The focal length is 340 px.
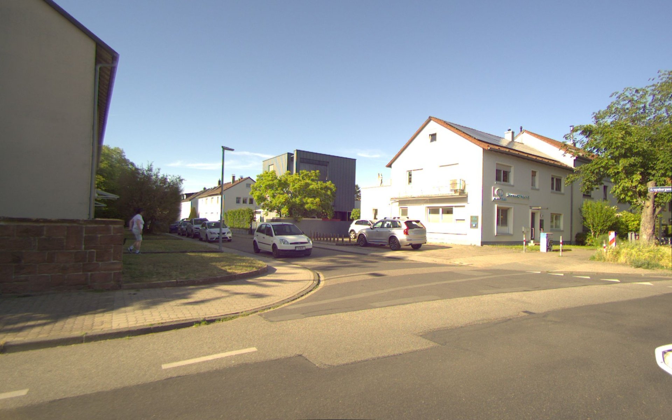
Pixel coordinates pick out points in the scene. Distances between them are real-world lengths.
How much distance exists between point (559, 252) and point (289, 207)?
21.3 meters

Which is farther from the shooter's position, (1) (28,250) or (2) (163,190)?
(2) (163,190)

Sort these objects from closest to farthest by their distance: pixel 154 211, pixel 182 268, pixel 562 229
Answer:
1. pixel 182 268
2. pixel 154 211
3. pixel 562 229

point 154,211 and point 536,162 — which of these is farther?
point 536,162

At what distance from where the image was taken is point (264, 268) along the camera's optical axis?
32.7 feet

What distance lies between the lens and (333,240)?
23064 mm

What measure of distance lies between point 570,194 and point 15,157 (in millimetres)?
35363

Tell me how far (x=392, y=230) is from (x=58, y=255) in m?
15.5

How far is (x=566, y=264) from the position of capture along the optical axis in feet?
44.6

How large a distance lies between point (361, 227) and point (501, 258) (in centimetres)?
884

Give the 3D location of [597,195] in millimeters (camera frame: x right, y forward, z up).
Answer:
(24693, 32814, 1591)

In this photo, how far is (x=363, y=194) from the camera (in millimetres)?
32006

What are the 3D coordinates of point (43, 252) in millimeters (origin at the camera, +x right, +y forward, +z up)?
(-5304, 6197, -699)

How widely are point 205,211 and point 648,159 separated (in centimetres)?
6987

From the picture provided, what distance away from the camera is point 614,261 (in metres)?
14.3

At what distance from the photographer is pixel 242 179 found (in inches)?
2581

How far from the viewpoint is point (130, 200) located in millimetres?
23633

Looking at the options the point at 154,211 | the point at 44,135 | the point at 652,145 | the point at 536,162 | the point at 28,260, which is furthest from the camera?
the point at 536,162

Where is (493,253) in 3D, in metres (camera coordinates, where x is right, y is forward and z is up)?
(7.51, 16.72, -1.91)

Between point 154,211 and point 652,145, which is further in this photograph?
point 154,211

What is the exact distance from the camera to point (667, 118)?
17097mm

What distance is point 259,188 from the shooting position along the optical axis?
33044 millimetres

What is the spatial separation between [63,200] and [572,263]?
1895 centimetres
